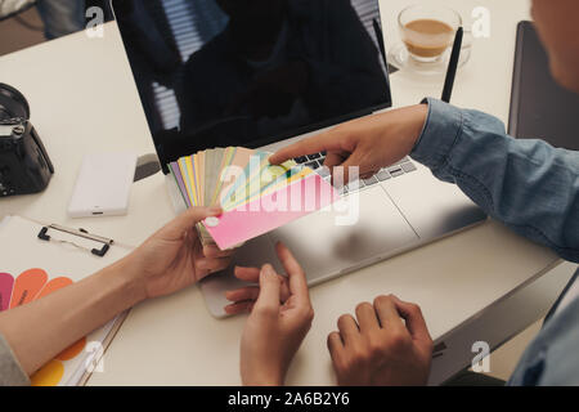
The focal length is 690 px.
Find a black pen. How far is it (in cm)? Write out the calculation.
Position in the image: (453, 66)
Edge pixels: (445, 101), (461, 27)
Span in pixels = sqrt((461 - 445)^2 + (101 - 27)^2) = 76 px
Real span ≈ 10.4 cm
Depth = focal length * real span / span in pixels = 690 * 10.4 / 76 = 94.4 cm
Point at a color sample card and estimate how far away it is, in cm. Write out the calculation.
Position in the image: (247, 192)
Edge pixels: (178, 186), (336, 198)
Span in pixels = sqrt((336 - 178)^2 + (198 - 186)^2) = 158 px
Real span ≈ 18.0 cm
Depth = focal length * real span / span in pixels = 690 * 18.0 / 158 = 78.6 cm
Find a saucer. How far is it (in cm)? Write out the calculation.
Position in the image: (422, 67)
Edge pixels: (389, 59), (467, 62)
Span in pixels = sqrt((467 - 389)^2 + (62 - 59)^2) = 78 px
Real span ≈ 12.4 cm
Depth = focal length * real span / span in pixels = 690 * 12.4 / 78 = 109.7 cm
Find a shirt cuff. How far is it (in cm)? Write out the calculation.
Position in the image: (438, 134)
Edge pixels: (427, 166), (447, 103)
Span in pixels = sqrt((447 - 427)^2 + (166 - 103)^2) = 66 px
Real span ≈ 8.0 cm
Depth = focal length * real span / span in pixels = 690 * 8.0 / 66 = 83.6 cm
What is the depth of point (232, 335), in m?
0.775
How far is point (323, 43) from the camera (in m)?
0.891
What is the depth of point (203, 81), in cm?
86.0
